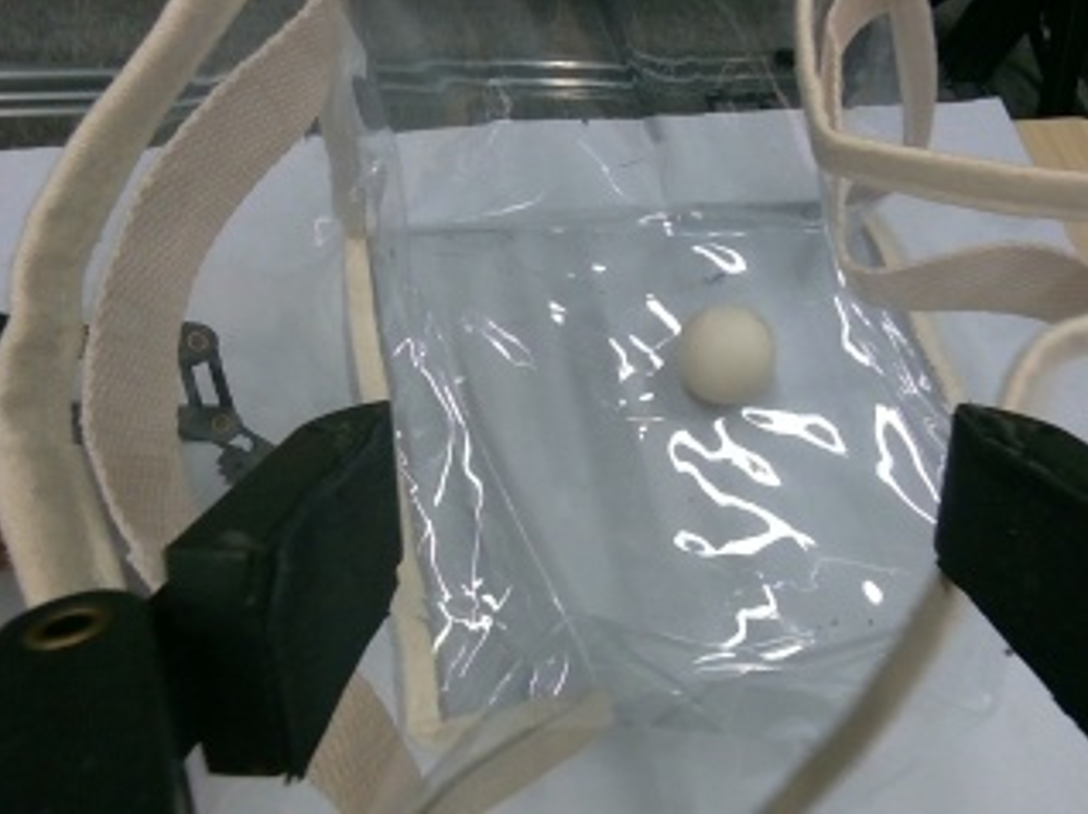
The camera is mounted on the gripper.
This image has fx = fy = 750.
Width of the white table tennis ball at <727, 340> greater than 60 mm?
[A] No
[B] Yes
A
